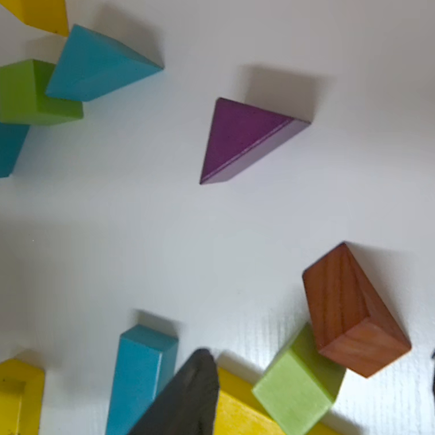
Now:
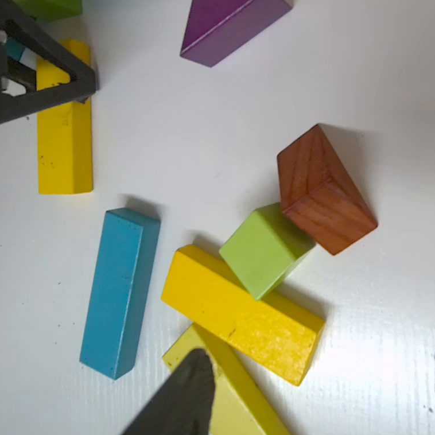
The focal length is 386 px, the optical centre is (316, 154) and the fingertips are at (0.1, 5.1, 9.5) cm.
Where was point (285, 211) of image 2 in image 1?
[321, 351]
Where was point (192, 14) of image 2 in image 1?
[211, 142]
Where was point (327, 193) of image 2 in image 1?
[364, 331]
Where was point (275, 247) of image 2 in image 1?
[311, 387]
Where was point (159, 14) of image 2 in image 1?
[169, 127]
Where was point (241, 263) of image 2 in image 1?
[277, 404]
